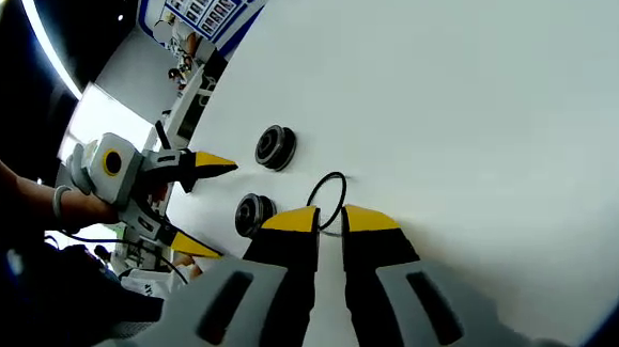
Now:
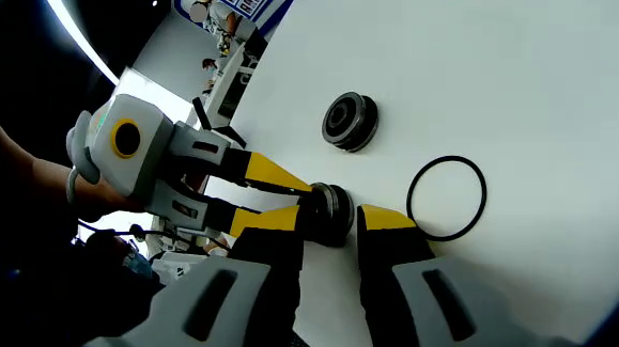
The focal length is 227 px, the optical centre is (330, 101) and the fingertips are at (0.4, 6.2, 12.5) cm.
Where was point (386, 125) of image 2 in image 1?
[304, 149]
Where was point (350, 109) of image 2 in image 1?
[273, 138]
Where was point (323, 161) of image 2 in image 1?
[257, 178]
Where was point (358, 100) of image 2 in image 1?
[279, 131]
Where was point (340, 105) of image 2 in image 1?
[267, 135]
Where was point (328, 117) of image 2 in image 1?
[259, 144]
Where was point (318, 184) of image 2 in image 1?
[250, 195]
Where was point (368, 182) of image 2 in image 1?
[286, 193]
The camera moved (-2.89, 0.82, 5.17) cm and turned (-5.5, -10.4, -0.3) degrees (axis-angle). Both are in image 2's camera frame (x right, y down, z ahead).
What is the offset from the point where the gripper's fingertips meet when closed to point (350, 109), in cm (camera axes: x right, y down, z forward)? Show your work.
Same point in image 1: (273, 138)
Lens distortion: too large to triangulate
Estimated depth ≈ 15.8 cm
Right of the camera = (x - centre x) * depth / focal length = (350 - 330) * 15.8 / 227 = 1.4 cm
Down from the camera = (y - centre y) * depth / focal length = (109 - 101) * 15.8 / 227 = 0.6 cm
Offset = (right, down, depth) - fingertips = (1.4, 0.6, 15.8) - (0.4, 6.2, 12.5) = (1.0, -5.6, 3.3) cm
Would closing now pinch that exact spot? no
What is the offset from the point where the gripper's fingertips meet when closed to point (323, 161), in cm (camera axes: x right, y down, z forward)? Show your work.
Same point in image 1: (257, 178)
Lens distortion: too large to triangulate
Estimated depth ≈ 18.5 cm
Right of the camera ≈ -0.6 cm
Down from the camera ≈ 5.1 cm
Offset = (right, down, depth) - fingertips = (-0.6, 5.1, 18.5) - (0.4, 6.2, 12.5) = (-1.0, -1.1, 6.0) cm
Would closing now pinch that exact spot? no
